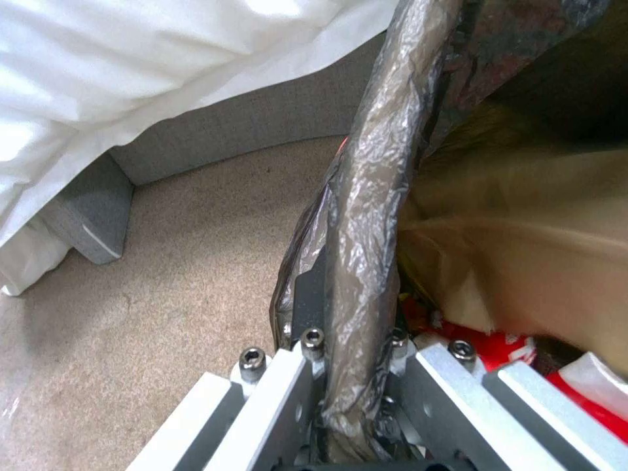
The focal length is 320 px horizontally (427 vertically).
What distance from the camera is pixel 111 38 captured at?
1.052ft

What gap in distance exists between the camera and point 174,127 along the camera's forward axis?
59.7cm

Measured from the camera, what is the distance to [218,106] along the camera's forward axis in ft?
1.895

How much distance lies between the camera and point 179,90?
39.1 cm

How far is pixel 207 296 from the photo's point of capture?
0.524 meters

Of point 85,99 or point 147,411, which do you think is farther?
point 147,411

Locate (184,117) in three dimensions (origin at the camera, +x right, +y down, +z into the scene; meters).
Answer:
(-0.235, -0.167, 0.586)

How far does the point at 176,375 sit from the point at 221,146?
0.332 meters

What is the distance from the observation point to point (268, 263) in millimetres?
524

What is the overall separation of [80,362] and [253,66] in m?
0.468

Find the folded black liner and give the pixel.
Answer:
(366, 215)

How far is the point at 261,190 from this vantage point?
596 millimetres

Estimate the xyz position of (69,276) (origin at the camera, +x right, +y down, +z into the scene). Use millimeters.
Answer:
(-476, 56, 617)

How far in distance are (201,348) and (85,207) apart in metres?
0.282

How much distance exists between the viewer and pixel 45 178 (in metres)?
0.438

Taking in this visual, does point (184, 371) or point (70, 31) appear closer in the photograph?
point (70, 31)

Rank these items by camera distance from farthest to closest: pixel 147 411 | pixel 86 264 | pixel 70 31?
pixel 86 264 → pixel 147 411 → pixel 70 31

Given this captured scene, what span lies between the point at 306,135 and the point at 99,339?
459mm
